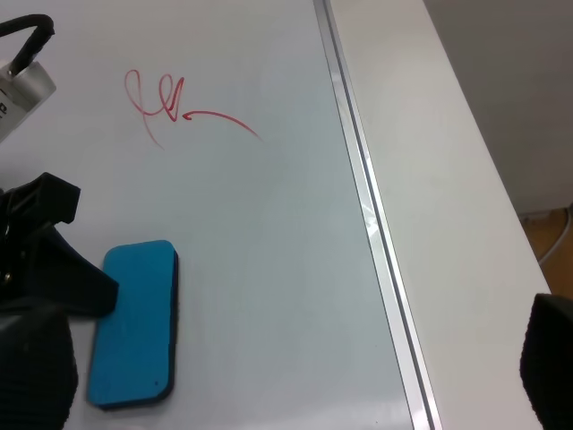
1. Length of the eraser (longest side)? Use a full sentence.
The maximum extent of the eraser is roughly 12.5 centimetres.
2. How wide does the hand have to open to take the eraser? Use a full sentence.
To fit around the eraser, the fingers should spread 5.6 centimetres.
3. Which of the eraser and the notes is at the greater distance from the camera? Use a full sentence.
Comparing how far the eraser and the notes are from the camera, the farther is the notes.
